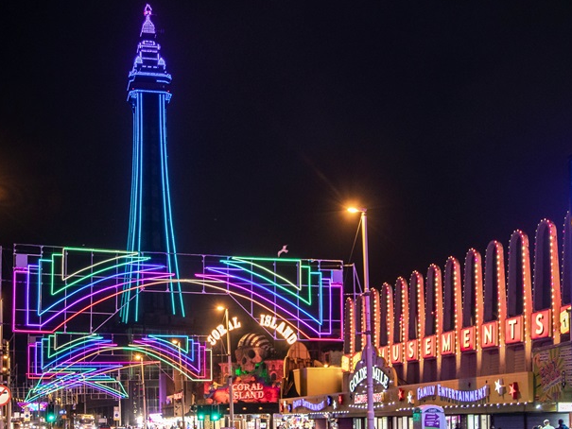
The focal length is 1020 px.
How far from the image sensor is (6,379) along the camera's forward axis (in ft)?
163

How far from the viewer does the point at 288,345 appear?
77.4 meters

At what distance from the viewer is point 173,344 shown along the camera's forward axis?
79.1 meters

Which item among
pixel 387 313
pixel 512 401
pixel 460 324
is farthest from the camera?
pixel 387 313

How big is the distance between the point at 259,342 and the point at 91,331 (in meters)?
30.0

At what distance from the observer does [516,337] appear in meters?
42.8

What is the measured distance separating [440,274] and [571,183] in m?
14.5

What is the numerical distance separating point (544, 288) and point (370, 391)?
8688mm

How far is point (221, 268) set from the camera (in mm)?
48401

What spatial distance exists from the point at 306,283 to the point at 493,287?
8781mm

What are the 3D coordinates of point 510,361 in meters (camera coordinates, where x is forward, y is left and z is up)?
(43.99, -9.72, -6.38)

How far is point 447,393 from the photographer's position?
4516 cm

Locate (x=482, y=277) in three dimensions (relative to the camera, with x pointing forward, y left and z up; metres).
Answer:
(46.67, -9.04, -2.89)

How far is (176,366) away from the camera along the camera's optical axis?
261 feet

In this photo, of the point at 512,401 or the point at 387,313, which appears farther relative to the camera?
the point at 387,313

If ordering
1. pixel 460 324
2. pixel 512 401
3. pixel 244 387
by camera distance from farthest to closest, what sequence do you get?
pixel 244 387, pixel 460 324, pixel 512 401

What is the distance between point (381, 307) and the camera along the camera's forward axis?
5991 cm

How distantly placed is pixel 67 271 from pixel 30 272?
189 centimetres

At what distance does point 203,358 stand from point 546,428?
46.9 metres

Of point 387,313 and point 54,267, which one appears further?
point 387,313

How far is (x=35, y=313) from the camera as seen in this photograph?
44.5m

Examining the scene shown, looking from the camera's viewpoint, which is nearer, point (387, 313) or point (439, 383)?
point (439, 383)

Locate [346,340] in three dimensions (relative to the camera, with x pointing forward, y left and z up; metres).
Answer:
(67.44, -4.00, -8.35)
